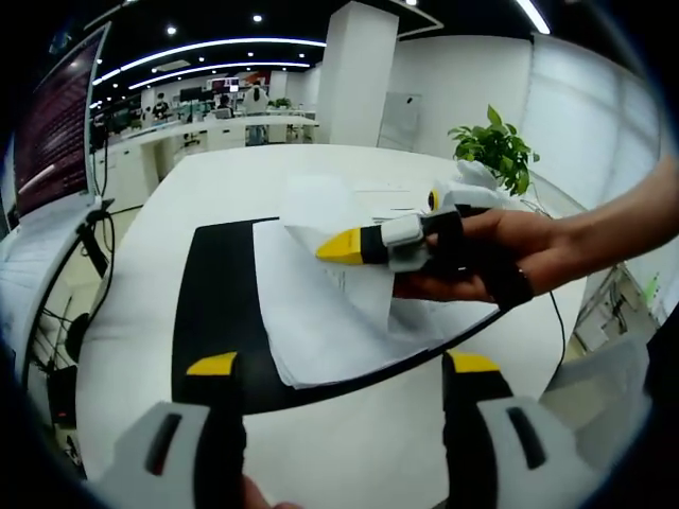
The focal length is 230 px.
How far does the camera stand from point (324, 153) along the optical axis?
0.86m

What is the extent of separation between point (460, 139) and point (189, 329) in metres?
1.07

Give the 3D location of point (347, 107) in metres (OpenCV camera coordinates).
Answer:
(0.066, -1.873, 2.411)

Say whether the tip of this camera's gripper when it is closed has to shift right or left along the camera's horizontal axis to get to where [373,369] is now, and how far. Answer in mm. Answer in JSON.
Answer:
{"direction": "right", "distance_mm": 27}

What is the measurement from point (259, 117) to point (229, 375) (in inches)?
133.06

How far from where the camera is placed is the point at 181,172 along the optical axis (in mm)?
587

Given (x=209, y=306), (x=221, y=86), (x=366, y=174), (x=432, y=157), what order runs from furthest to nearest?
(x=221, y=86)
(x=432, y=157)
(x=366, y=174)
(x=209, y=306)

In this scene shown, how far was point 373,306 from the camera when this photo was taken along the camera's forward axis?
20.5cm

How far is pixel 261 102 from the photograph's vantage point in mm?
3388

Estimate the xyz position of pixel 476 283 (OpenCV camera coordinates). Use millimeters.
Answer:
(116, 25, 166)

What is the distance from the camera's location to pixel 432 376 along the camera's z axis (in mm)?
196

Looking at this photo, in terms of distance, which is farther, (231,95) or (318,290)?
(231,95)

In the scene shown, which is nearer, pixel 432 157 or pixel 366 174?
pixel 366 174

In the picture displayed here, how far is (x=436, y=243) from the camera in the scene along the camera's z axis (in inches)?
6.74

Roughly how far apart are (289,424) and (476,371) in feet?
0.52

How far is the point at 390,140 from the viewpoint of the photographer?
3294 millimetres

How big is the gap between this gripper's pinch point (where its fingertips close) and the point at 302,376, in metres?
0.09

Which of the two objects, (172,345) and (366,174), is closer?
(172,345)

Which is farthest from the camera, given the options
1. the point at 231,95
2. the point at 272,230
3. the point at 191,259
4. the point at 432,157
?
the point at 231,95

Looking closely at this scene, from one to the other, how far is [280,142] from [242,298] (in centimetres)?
514.9

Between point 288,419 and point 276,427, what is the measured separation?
0.045 feet

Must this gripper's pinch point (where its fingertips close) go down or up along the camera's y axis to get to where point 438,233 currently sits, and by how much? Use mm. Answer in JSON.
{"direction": "up", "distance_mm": 75}

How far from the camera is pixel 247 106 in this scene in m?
3.31

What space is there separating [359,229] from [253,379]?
17.1 cm

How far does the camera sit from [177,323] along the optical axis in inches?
7.80

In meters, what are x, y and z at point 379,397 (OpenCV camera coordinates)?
(0.035, 0.134, 0.177)

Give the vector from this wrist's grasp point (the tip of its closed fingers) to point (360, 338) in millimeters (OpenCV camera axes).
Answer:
(15, 29, 105)
